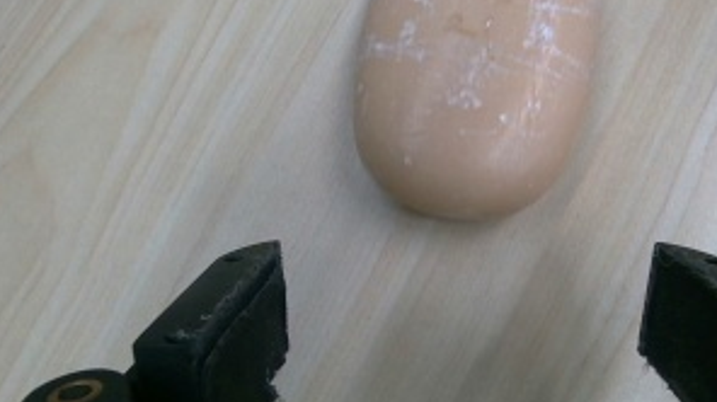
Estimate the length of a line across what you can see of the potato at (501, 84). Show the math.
Physical size ≈ 5.6 cm
Opposite edges: (356, 79), (588, 88)
Size in the image = √((588 - 356)² + (88 - 79)²) = 232 px
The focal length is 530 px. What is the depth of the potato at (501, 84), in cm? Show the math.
Depth = focal length × physical size / size in the image = 530 × 5.6 / 232 = 12.8 cm
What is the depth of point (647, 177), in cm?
14.0
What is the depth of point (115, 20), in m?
0.160
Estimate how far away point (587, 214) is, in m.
0.140
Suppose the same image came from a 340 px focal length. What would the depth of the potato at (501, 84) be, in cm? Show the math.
Depth = focal length × physical size / size in the image = 340 × 5.6 / 232 = 8.2 cm
